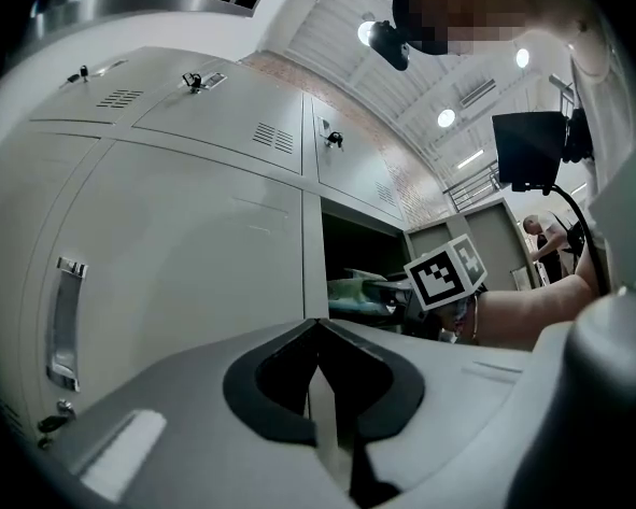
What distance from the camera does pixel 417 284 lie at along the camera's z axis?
180mm

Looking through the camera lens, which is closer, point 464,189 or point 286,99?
point 286,99

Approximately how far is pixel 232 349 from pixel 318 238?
0.16 meters

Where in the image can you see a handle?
(67,321)

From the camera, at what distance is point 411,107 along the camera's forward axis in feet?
8.85

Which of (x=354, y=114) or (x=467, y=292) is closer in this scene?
(x=467, y=292)

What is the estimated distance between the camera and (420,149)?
11.731ft

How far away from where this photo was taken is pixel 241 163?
17.6 centimetres

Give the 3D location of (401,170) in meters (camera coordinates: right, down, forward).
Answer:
(1.220, -1.208, 2.020)

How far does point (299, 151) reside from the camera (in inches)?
9.69

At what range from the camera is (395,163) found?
6.488 feet

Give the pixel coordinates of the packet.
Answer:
(356,291)

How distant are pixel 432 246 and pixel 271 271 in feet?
1.14

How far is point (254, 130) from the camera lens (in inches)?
8.11

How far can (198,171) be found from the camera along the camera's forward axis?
14.1cm

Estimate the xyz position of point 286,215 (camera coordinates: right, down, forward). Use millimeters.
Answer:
(-37, -46, 188)

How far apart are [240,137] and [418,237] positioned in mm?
404

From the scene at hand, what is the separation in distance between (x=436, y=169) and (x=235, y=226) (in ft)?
19.54

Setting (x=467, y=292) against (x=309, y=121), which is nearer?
(x=467, y=292)
